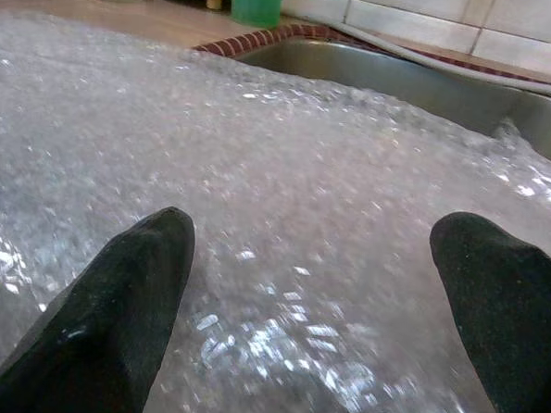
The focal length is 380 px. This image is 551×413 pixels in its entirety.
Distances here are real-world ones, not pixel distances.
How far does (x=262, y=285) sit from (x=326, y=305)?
0.057 feet

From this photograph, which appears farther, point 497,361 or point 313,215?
point 313,215

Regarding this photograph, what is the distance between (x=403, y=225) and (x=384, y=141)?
2.42 inches

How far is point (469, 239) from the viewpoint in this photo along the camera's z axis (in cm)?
8.4

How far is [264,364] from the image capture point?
0.286 ft

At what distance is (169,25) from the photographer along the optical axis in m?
0.419

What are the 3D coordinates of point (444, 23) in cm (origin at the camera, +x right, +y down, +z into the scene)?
(25.3, -27.4, 54.4)

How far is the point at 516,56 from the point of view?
0.528 meters

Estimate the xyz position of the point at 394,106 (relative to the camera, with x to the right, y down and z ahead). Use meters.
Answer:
(0.065, -0.054, 0.198)

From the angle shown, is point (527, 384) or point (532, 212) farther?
point (532, 212)

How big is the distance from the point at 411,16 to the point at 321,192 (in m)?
0.547

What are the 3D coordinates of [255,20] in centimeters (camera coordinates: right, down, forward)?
(-2.6, -23.7, 47.0)

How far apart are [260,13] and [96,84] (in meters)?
0.342

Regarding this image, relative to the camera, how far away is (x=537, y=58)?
1.705ft

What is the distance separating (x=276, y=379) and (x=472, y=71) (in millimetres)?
517

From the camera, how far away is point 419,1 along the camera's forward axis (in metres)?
0.544

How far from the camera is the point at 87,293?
62 mm

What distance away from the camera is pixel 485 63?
1.708 feet

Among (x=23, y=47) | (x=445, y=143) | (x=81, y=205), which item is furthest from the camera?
(x=23, y=47)

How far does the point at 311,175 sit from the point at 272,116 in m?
0.052

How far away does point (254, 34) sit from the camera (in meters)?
0.446

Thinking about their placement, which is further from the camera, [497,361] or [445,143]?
[445,143]

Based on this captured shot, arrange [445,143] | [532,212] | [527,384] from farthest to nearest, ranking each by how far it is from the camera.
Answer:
[445,143] > [532,212] > [527,384]
